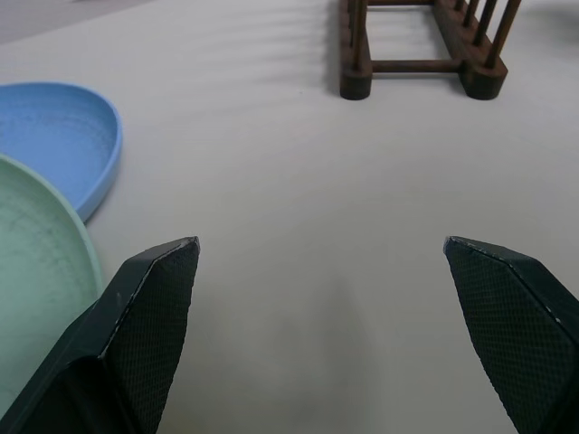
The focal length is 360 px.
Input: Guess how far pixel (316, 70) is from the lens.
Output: It's about 11 inches away.
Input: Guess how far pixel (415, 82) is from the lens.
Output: It's about 11 inches away.
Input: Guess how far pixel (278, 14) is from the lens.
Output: It's about 15 inches away.
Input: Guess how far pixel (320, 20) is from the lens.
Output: It's about 14 inches away.
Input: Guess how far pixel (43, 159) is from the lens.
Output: It's about 9 inches away.
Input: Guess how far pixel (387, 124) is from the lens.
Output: It's about 9 inches away.
